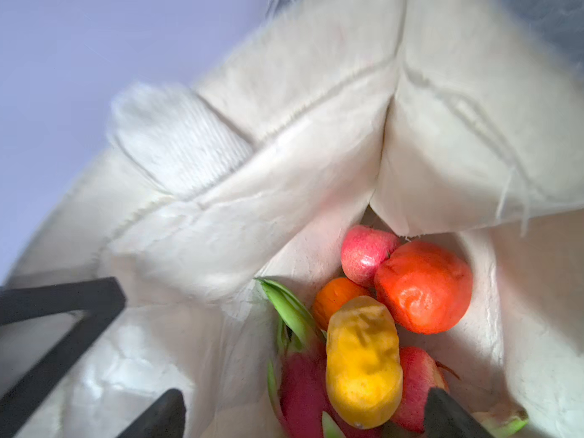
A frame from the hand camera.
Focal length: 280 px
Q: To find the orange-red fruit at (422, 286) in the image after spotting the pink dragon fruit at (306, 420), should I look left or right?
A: Right
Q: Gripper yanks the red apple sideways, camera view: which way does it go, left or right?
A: Left
